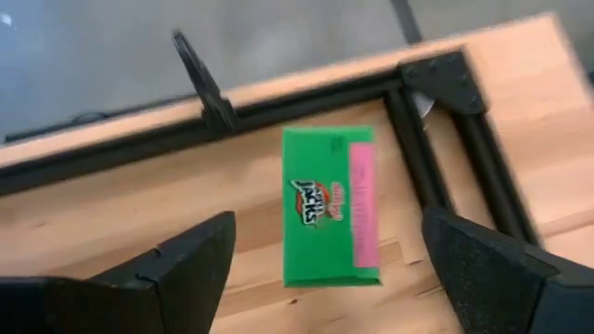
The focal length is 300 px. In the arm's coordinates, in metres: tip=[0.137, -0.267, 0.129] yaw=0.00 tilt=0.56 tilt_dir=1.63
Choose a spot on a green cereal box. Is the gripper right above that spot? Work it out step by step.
Green cereal box: at (329, 153)
Where the gripper would land: (328, 220)
Offset right in the picture ~ 0.001 m
Offset up in the picture ~ 0.029 m
Picture right, in the arm's axes = (cos(yaw), sin(yaw)) = (cos(0.00), sin(0.00)) = (1.000, 0.000)
Picture up, in the arm's axes = (-sin(yaw), cos(yaw)) = (0.000, 1.000)
Move = offset right * picture right + offset up * picture up = 0.001 * (1.000, 0.000) + 0.029 * (0.000, 1.000) = (0.001, 0.029) m
Goal = tip + move = (0.137, -0.267) + (0.001, 0.029) = (0.138, -0.238) m
Length of the move = sqrt(0.001**2 + 0.029**2) = 0.029 m
Lined up (within 0.02 m)? 0.029 >= 0.02, so no
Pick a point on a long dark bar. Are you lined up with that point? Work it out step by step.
Long dark bar: at (502, 198)
Where the gripper would land: (328, 220)
Offset right in the picture ~ 0.142 m
Offset up in the picture ~ 0.020 m
Picture right, in the arm's axes = (cos(yaw), sin(yaw)) = (cos(0.00), sin(0.00)) = (1.000, 0.000)
Picture up, in the arm's axes = (-sin(yaw), cos(yaw)) = (0.000, 1.000)
Move = offset right * picture right + offset up * picture up = 0.142 * (1.000, 0.000) + 0.020 * (0.000, 1.000) = (0.142, 0.020) m
Goal = tip + move = (0.137, -0.267) + (0.142, 0.020) = (0.279, -0.247) m
Length of the move = sqrt(0.142**2 + 0.020**2) = 0.143 m
Lined up (within 0.02 m)? 0.143 >= 0.02, so no
